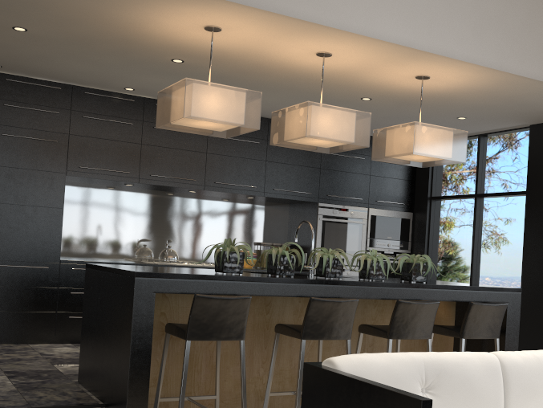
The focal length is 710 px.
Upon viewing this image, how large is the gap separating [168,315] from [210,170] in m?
3.12

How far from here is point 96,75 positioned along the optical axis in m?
6.60

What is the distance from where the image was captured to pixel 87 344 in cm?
488

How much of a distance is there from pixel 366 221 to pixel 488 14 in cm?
362

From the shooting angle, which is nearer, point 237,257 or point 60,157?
point 237,257

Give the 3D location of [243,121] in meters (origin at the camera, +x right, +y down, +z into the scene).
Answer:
(-0.18, -0.54, 4.73)

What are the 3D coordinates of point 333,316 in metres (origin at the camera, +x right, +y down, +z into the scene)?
(0.40, 0.73, 4.55)

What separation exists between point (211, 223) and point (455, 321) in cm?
344

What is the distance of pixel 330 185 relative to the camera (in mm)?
8359

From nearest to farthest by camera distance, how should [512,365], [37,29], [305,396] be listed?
[305,396], [512,365], [37,29]

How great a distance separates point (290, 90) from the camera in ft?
21.7

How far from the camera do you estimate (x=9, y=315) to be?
6.66 meters

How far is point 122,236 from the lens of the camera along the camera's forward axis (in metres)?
7.88

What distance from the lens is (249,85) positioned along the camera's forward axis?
6546mm

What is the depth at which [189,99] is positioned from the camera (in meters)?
4.56

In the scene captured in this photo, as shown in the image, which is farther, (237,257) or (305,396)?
(237,257)

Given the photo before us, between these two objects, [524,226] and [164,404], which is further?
[524,226]

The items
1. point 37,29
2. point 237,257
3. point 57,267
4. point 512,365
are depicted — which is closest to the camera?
point 512,365

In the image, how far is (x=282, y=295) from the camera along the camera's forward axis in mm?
4489

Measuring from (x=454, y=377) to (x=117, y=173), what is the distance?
4.75 metres

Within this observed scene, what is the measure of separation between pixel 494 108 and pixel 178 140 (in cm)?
320

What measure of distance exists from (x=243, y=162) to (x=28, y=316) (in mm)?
2726

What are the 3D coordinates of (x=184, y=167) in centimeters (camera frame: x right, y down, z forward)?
(-92, -38, 751)
